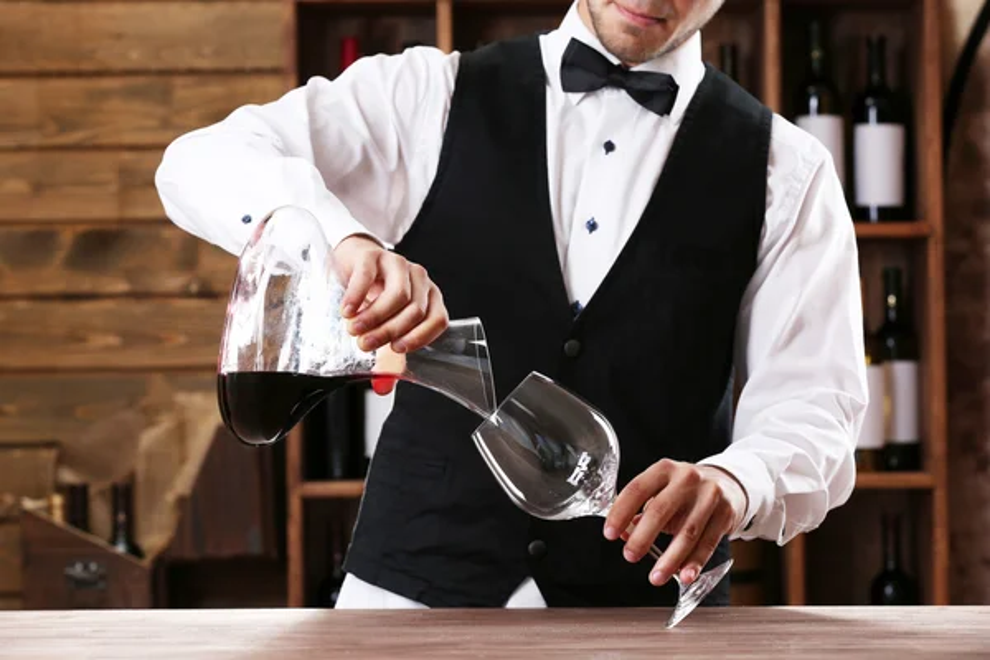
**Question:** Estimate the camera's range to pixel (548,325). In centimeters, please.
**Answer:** It's roughly 219.4cm from the lens.

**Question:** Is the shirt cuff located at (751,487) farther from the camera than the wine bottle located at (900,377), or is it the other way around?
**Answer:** It would be the wine bottle.

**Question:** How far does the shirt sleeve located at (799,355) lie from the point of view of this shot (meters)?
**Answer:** 2.181m.

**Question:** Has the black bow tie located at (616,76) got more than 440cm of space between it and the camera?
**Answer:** nope

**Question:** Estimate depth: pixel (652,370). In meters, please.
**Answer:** Close to 2.219m.

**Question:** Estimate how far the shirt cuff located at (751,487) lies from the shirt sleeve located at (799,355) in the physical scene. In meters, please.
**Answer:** Roughly 0.278m.

